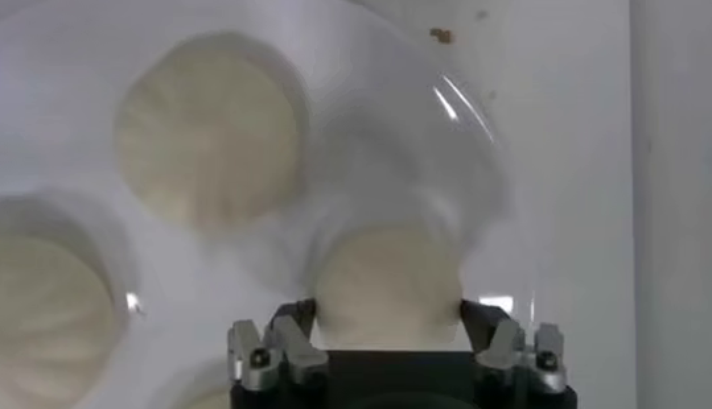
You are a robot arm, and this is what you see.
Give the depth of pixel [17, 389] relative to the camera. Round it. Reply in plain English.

Close to 6 inches.

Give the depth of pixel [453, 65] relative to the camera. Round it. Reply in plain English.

Close to 10 inches.

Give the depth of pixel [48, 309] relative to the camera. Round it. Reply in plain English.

Close to 7 inches.

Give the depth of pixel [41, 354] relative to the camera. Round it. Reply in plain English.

Close to 6 inches.

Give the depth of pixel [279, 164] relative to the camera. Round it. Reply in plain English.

Close to 8 inches.

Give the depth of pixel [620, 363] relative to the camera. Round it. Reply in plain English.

Close to 12 inches.

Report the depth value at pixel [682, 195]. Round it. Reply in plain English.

About 11 inches from the camera.

